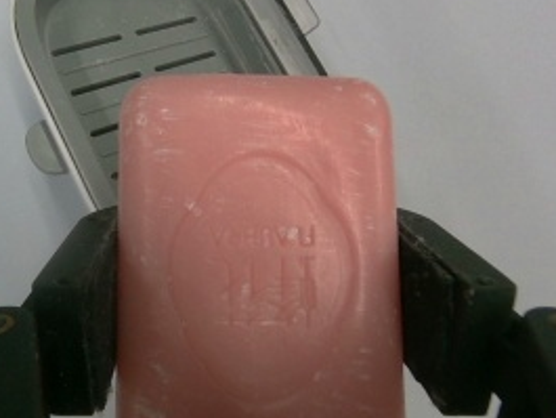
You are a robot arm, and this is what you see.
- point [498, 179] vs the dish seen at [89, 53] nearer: The dish seen at [89, 53]
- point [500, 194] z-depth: 21.1 cm
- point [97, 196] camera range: 13.2 cm
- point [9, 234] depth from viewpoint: 17.0 cm
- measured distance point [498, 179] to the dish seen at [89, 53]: 17.7 cm
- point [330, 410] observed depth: 8.2 cm
